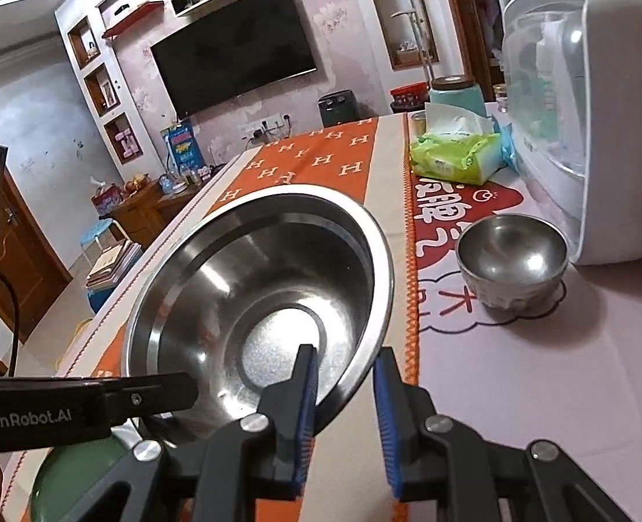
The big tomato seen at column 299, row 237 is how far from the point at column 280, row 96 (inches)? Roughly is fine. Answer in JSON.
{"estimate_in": null}
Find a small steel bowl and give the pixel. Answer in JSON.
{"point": [513, 265]}
